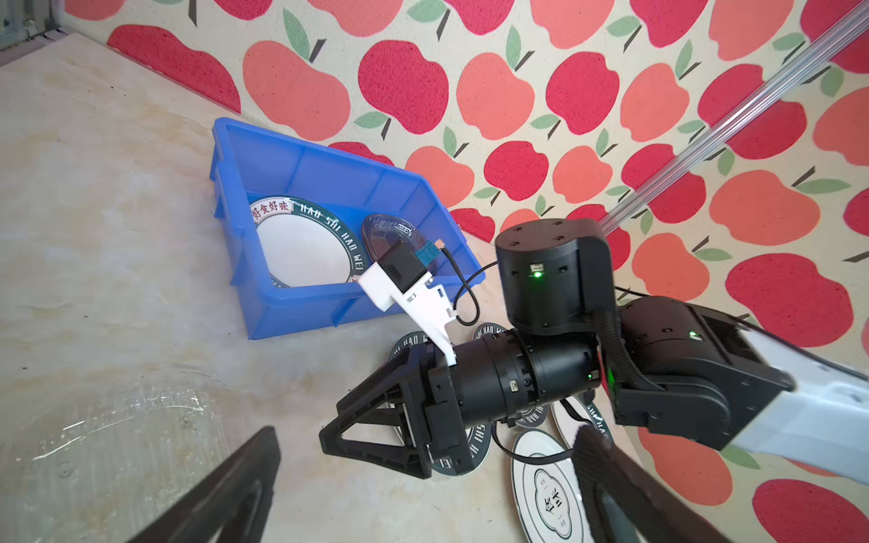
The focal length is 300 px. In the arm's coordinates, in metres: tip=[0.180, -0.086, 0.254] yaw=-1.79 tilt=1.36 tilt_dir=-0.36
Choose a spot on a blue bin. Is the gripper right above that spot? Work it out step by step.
Blue bin: pixel (264, 163)
Where the gripper would land: below the picture
Offset right in the picture ≈ -0.138 m
Offset up in the picture ≈ 0.363 m
Picture right, in the arm's axes = (cos(yaw), sin(yaw)) = (cos(-1.79), sin(-1.79)) = (-0.217, -0.976)
Picture up, in the arm's axes = (-sin(yaw), cos(yaw)) = (0.976, -0.217)
Move = offset right * picture right + offset up * picture up = -0.138 * (-0.217, -0.976) + 0.363 * (0.976, -0.217) = (0.384, 0.056) m
New position = tip + move = (0.180, -0.086) + (0.384, 0.056) = (0.564, -0.030) m
Length of the move = sqrt(0.384^2 + 0.056^2) = 0.388 m
Lined up (within 0.02 m)? 0.388 >= 0.02, so no
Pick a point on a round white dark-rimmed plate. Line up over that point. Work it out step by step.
Round white dark-rimmed plate: pixel (315, 253)
Where the gripper would land: below the picture
Offset right in the picture ≈ -0.031 m
Offset up in the picture ≈ 0.303 m
Picture right, in the arm's axes = (cos(yaw), sin(yaw)) = (cos(-1.79), sin(-1.79)) = (-0.217, -0.976)
Picture up, in the arm's axes = (-sin(yaw), cos(yaw)) = (0.976, -0.217)
Move = offset right * picture right + offset up * picture up = -0.031 * (-0.217, -0.976) + 0.303 * (0.976, -0.217) = (0.302, -0.035) m
New position = tip + move = (0.180, -0.086) + (0.302, -0.035) = (0.482, -0.121) m
Length of the move = sqrt(0.302^2 + (-0.035)^2) = 0.304 m
Lined up before moving (within 0.02 m)? 0.304 >= 0.02, so no
